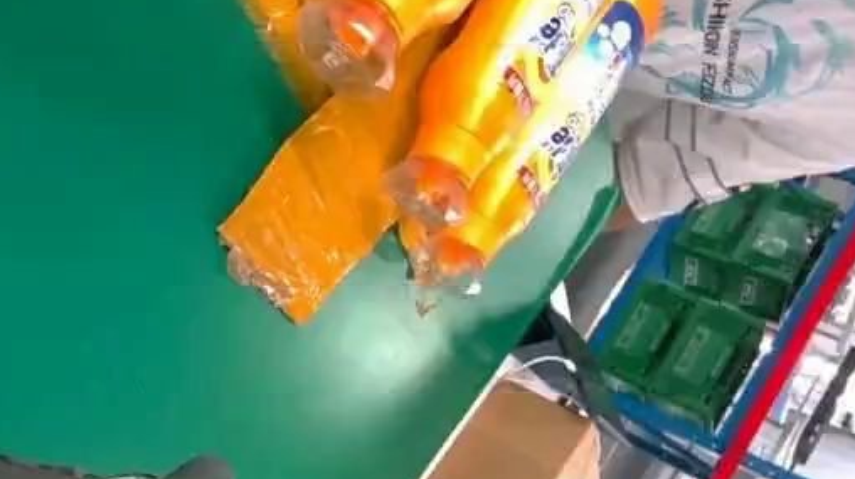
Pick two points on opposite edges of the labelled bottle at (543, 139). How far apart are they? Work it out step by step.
True size ≈ 28.7 cm
Edge pixels: (423, 284), (658, 1)
Apparent size = sqrt((658 - 423)^2 + (284 - 1)^2) = 368 px
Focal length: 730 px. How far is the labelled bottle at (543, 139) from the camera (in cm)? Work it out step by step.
Depth = focal length * true size / apparent size = 730 * 28.7 / 368 = 56.9 cm
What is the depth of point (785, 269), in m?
2.402
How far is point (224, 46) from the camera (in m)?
0.390
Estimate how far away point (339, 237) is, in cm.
51.0
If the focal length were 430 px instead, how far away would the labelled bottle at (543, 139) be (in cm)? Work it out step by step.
Depth = focal length * true size / apparent size = 430 * 28.7 / 368 = 33.5 cm
